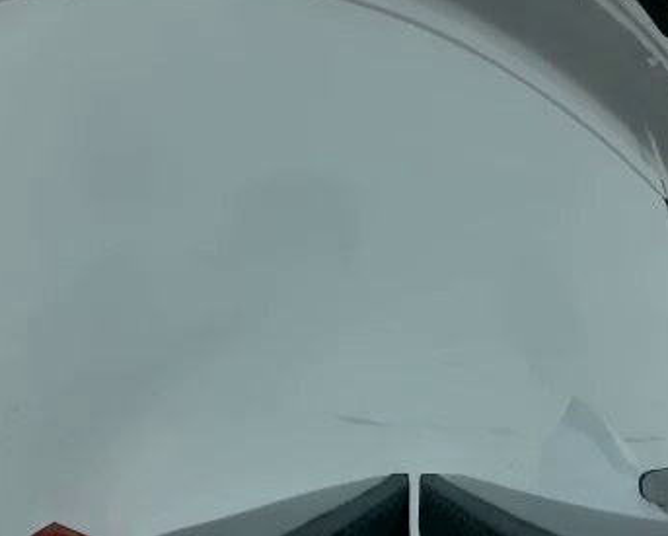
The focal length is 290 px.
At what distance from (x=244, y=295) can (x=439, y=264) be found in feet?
1.06

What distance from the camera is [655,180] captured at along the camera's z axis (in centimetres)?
86.5

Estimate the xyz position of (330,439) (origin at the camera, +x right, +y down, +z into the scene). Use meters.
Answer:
(-0.014, 0.238, 0.371)

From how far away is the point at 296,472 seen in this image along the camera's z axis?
34.9 cm

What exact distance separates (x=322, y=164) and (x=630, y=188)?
1132mm

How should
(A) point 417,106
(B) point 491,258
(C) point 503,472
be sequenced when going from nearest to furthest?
1. (C) point 503,472
2. (B) point 491,258
3. (A) point 417,106

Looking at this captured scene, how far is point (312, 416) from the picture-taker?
38.1cm

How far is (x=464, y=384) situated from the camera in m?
0.42

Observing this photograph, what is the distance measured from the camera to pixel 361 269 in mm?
472

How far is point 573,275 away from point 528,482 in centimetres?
48.3

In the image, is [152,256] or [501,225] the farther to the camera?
[501,225]

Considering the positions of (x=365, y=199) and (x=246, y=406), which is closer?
(x=246, y=406)

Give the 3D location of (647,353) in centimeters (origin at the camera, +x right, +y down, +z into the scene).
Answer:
(88.4, 20.3, 51.6)

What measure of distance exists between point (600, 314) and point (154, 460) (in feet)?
3.08

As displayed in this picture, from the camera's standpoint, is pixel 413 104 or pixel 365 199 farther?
pixel 413 104

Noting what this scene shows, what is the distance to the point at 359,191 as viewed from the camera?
0.53m

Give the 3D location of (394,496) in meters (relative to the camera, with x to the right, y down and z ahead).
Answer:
(0.016, 0.071, 0.073)

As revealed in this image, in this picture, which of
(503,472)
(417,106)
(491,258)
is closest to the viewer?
(503,472)

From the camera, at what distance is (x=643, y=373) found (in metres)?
0.49

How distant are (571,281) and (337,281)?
1.786 feet

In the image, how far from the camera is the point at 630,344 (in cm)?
51.5

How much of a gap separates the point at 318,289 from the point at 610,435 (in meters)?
0.74

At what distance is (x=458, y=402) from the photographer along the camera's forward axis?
41.1 centimetres
